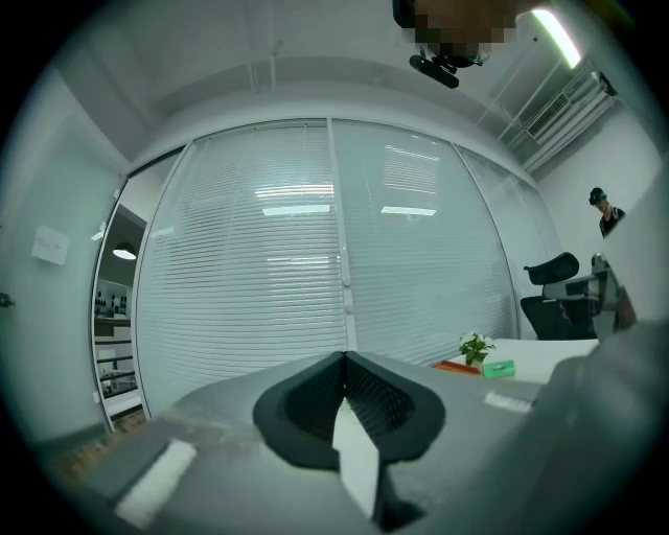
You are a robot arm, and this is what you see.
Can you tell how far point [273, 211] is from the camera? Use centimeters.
65.4 cm.
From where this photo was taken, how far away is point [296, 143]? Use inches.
31.0 in.
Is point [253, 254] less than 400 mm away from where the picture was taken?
No.
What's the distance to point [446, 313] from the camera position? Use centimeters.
60.7 cm.
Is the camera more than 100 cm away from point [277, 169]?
No.
